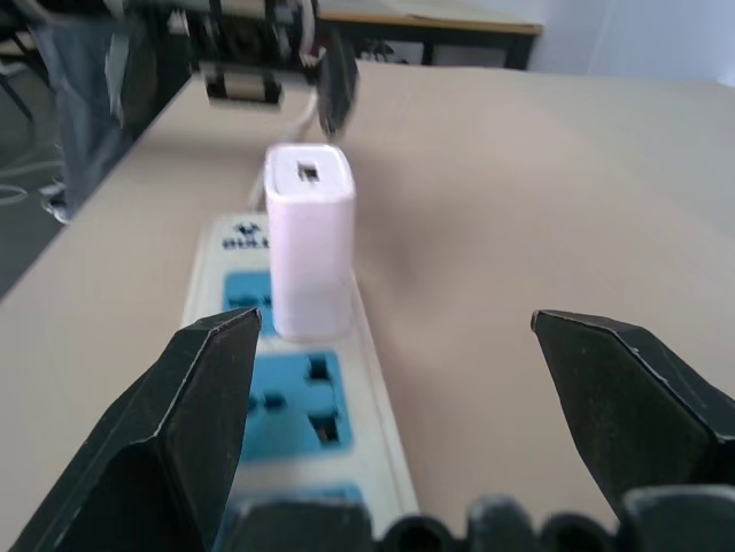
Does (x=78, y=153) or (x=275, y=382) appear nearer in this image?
(x=275, y=382)

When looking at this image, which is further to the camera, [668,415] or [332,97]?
[332,97]

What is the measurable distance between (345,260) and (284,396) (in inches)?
1.52

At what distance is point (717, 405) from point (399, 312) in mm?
134

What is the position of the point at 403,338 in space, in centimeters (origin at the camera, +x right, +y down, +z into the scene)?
(1.6, 2.5, 17.8)

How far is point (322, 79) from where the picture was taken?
18.5 cm

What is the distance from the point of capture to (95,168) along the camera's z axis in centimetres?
85.4

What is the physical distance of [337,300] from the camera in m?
0.128

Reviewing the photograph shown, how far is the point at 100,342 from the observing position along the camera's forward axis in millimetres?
175

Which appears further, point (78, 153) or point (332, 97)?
point (78, 153)

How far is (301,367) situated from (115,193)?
21.6cm

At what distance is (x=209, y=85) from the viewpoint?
0.211 m

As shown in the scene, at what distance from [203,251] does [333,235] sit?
68 mm

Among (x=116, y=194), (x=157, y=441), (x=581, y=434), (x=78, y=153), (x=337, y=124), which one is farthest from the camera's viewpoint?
(x=78, y=153)

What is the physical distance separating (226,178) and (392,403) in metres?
0.202

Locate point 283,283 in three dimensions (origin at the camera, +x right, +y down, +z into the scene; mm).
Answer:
(-21, 2, 123)

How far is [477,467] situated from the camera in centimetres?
13.2

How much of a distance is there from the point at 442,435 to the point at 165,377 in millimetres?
101

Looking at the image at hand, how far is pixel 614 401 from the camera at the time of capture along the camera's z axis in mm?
75

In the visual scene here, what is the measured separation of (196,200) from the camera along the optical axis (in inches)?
10.68

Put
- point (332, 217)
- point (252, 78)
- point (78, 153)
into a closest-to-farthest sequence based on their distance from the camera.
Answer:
point (332, 217), point (252, 78), point (78, 153)

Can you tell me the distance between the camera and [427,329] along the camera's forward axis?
0.182 m

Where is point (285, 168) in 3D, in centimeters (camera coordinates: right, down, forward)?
(-2.1, -2.9, 12.3)
